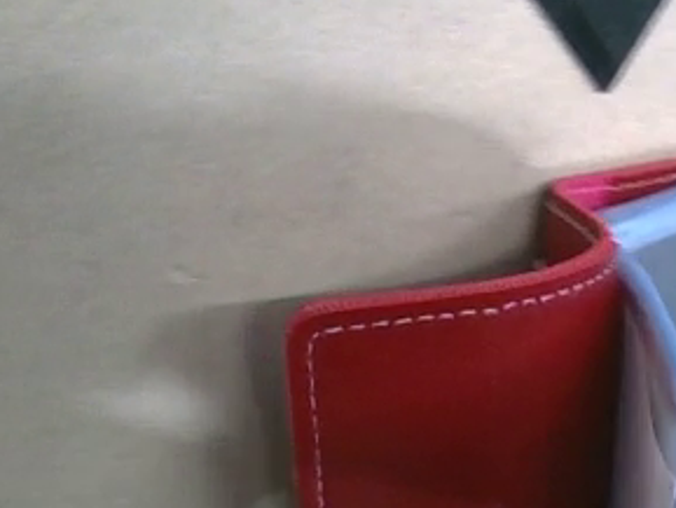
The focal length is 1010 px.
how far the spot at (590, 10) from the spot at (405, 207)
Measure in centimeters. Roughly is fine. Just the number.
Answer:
5
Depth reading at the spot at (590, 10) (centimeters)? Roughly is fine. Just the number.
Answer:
17
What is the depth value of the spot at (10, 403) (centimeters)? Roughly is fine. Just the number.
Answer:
13
